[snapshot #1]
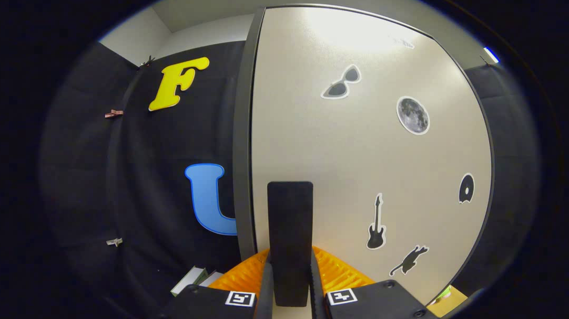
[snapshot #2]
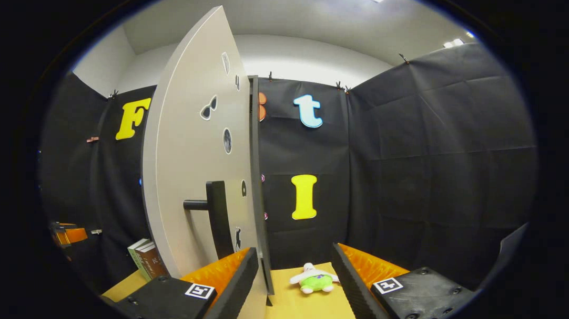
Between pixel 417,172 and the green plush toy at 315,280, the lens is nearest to the green plush toy at 315,280.
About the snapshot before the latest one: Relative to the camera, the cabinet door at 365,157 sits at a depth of 0.143 m.
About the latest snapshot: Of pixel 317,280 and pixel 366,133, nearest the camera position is pixel 317,280.
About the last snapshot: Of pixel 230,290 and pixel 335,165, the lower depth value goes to pixel 230,290.
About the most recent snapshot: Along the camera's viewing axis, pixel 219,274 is 0.086 m out.
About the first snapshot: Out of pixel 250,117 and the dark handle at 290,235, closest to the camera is the dark handle at 290,235.
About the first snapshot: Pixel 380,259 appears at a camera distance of 0.131 m.
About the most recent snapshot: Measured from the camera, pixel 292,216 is 0.894 m away.
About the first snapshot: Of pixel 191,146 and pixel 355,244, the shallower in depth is pixel 355,244.
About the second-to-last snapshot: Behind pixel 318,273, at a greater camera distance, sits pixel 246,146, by 0.062 m.
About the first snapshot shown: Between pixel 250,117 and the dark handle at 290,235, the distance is 0.122 m.
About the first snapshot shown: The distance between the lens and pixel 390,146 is 0.141 m.
